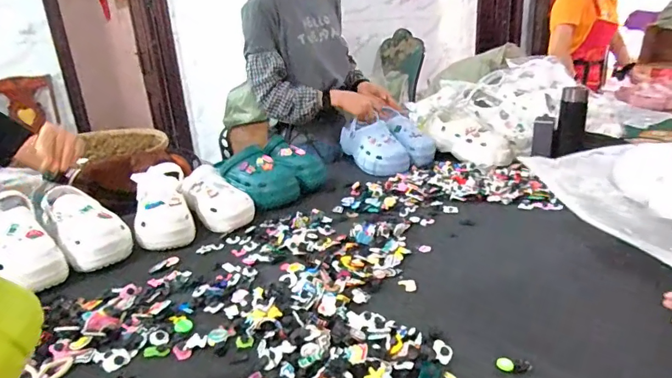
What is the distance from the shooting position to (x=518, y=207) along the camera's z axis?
3.166ft

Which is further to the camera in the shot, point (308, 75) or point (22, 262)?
point (308, 75)

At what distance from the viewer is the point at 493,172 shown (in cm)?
115.8

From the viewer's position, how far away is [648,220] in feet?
1.914

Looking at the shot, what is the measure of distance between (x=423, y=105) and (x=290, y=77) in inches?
32.41

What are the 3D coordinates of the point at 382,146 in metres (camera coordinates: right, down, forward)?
(0.129, -0.117, 1.208)

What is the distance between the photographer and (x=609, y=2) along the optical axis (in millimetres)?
2180

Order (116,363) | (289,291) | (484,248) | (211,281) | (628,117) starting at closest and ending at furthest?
(116,363) < (289,291) < (211,281) < (484,248) < (628,117)

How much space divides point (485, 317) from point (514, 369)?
0.382ft

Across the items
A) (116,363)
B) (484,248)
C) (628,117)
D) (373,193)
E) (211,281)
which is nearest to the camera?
(116,363)

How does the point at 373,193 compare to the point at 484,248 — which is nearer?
the point at 484,248

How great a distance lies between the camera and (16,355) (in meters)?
0.288

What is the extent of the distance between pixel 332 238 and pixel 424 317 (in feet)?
0.919

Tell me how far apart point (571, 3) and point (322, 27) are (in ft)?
4.709

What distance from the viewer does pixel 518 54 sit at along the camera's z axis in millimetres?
2315

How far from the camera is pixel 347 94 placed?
1.361 metres

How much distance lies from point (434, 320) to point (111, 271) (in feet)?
1.933

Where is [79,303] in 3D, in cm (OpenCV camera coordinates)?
(-40.3, 18.0, 68.8)

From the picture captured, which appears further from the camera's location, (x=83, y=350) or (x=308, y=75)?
(x=308, y=75)

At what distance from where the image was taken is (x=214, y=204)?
0.906 m

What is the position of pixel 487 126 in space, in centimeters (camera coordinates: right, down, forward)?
(43.6, -17.9, 126.0)

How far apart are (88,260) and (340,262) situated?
0.447 meters

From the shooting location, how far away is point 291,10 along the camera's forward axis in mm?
1279
